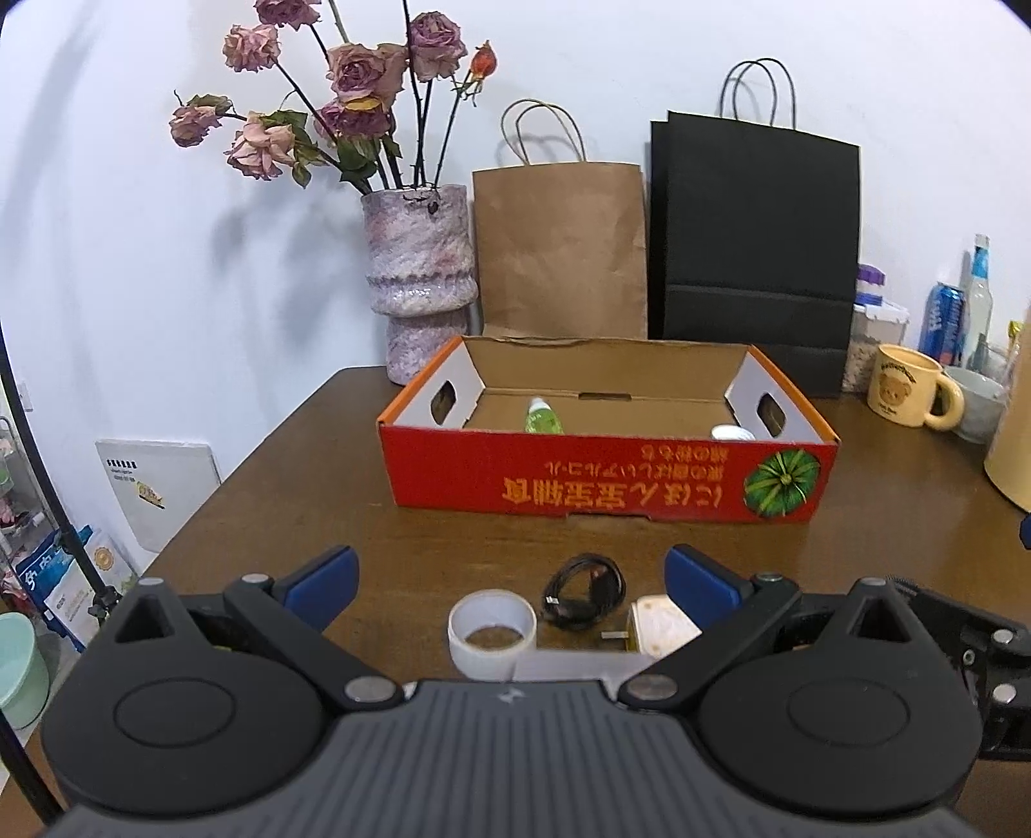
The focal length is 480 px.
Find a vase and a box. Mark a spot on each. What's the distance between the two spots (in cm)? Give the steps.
Vase: at (417, 231), depth ~ 49.2 cm
Box: at (638, 409), depth ~ 51.3 cm
Offset across the image ~ 31.2 cm
Depth offset = 51.3 - 49.2 = 2.1 cm
Total distance = sqrt(offset across the image**2 + depth offset**2) = sqrt(31.2**2 + 2.1**2) = 31.3 cm
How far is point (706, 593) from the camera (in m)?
0.111
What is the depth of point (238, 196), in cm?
59.9
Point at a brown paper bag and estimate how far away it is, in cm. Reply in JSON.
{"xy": [560, 231], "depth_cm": 54.0}
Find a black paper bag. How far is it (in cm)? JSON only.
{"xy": [760, 219], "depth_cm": 45.9}
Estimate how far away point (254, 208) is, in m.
0.608
